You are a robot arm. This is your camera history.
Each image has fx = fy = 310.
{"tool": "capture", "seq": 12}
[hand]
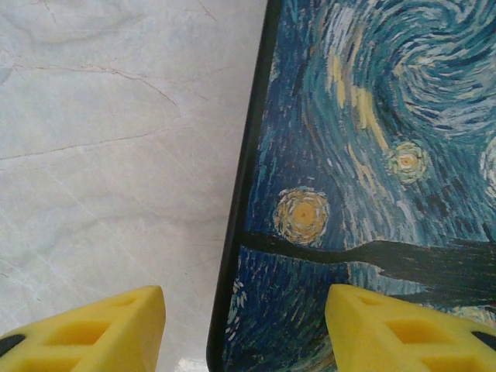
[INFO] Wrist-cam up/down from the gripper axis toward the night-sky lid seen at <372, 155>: Up
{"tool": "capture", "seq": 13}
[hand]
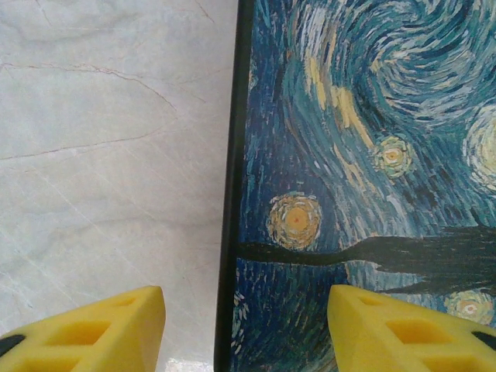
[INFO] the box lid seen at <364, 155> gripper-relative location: Right by 3.5 cm, up by 4.1 cm and forward by 1.8 cm
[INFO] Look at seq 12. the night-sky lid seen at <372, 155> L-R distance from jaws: Right by 3.7 cm
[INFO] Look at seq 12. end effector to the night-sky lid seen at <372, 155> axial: 1.6 cm
